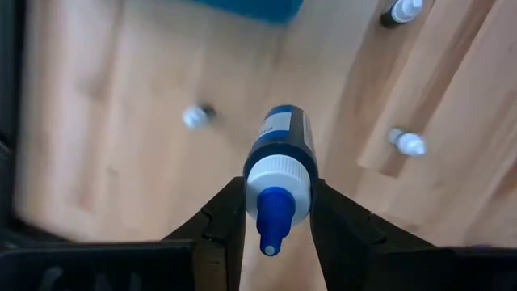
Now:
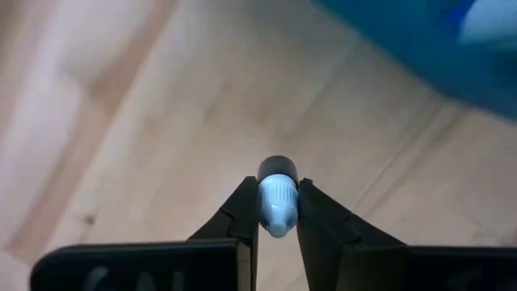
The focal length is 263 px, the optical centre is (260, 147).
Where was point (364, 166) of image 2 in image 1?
[243, 89]
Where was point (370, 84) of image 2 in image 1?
[228, 43]
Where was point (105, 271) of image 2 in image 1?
on the gripper
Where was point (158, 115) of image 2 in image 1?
[128, 94]
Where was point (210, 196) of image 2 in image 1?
[169, 133]
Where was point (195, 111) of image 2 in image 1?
[146, 86]
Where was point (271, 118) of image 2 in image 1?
[185, 77]
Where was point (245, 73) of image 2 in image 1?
[164, 58]
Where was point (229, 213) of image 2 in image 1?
on the gripper
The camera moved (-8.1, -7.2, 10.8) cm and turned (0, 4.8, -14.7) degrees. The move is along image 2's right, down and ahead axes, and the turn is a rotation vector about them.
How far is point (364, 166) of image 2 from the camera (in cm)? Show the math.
In image 1: (243, 89)
Lens distortion: small
Corrected for the turn = (243, 89) rotated by (0, -4.8, 14.7) degrees = (236, 83)
Parallax in x = 236 - 364 = -128 px
Pixels from centre = 236 - 260 = -24 px
Depth = (focal length * move right - pixels from centre * move ahead) / parallax = (263 * (-8.1) - (-24) * 10.8) / (-128) = (-2130.3 - (-259.2)) / (-128) = -1871.1 / (-128) = 14.6 cm
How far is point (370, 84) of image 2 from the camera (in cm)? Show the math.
In image 1: (228, 43)
Lens distortion: small
Corrected for the turn = (228, 43) rotated by (0, -4.8, 14.7) degrees = (234, 34)
Parallax in x = 234 - 370 = -136 px
Pixels from centre = 234 - 260 = -26 px
Depth = (focal length * move right - pixels from centre * move ahead) / parallax = (263 * (-8.1) - (-26) * 10.8) / (-136) = (-2130.3 - (-280.8)) / (-136) = -1849.5 / (-136) = 13.6 cm
